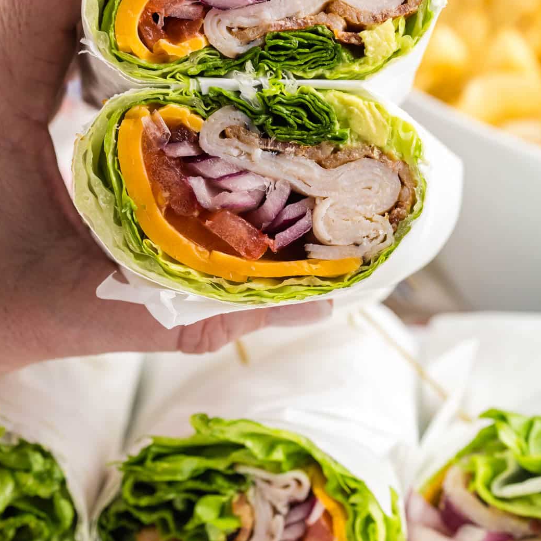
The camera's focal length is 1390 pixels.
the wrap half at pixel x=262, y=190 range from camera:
33.2 cm
